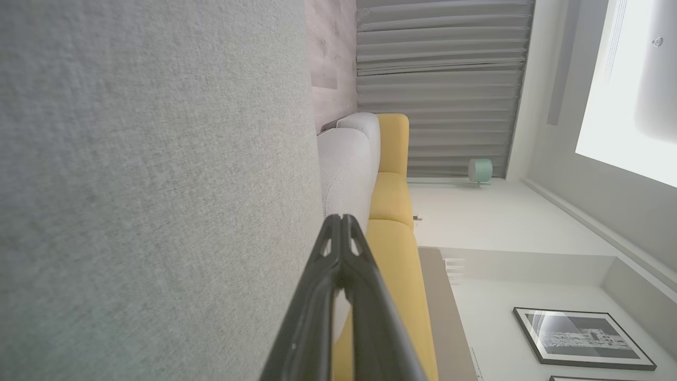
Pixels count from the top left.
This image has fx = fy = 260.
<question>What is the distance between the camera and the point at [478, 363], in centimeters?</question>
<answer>I'd say 139.1cm.</answer>
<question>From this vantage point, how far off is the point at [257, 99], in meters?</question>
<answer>Somewhere near 0.220m.</answer>
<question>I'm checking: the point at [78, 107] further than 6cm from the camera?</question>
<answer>yes</answer>
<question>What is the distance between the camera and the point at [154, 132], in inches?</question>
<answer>Its depth is about 5.0in.</answer>
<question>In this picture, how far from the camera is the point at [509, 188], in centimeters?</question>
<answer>Its depth is about 323.5cm.</answer>
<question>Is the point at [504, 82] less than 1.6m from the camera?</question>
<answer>no</answer>
